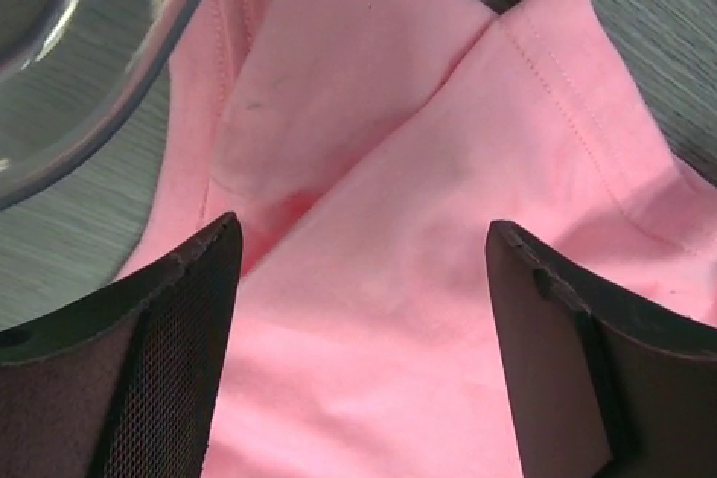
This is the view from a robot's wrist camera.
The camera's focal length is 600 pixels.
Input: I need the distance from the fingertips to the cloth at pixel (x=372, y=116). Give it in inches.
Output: 1.1
